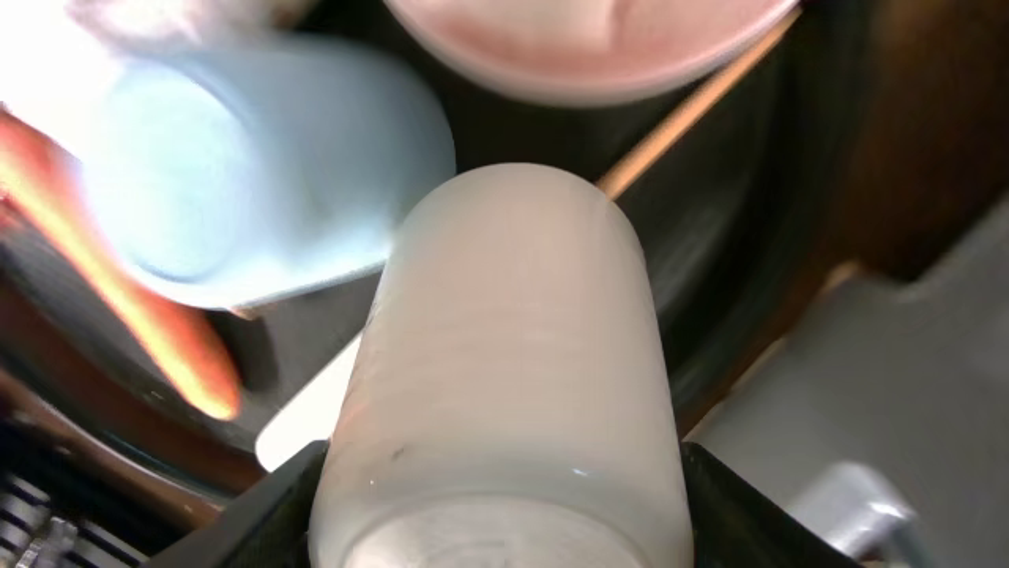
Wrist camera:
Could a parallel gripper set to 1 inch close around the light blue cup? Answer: no
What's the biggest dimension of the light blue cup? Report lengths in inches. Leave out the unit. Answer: 3.9
